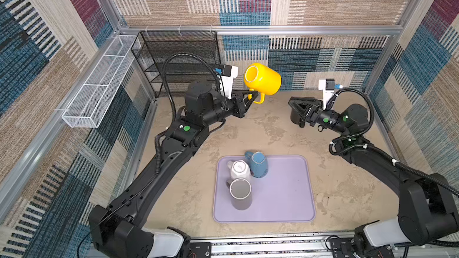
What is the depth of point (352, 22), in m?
0.967
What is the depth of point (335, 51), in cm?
108.8
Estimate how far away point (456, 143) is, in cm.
72.7
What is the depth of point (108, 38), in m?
0.898
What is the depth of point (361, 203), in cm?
85.5
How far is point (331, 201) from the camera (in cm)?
86.7
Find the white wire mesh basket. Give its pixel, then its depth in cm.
(88, 108), 71.6 cm
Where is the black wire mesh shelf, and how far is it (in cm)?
(168, 60), 53.9 cm
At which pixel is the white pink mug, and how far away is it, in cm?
(240, 168), 83.2 cm
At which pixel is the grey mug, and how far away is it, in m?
(240, 189), 0.780 m
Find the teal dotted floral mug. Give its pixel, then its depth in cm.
(257, 161), 85.3 cm
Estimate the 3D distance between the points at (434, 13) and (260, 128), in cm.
80.3
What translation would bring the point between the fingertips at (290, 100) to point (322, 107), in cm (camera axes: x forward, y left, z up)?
-4.9, -8.9, -2.4
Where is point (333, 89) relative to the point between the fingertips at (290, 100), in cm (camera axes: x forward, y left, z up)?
-5.9, -11.8, 2.9
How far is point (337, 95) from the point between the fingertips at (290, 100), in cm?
14.2
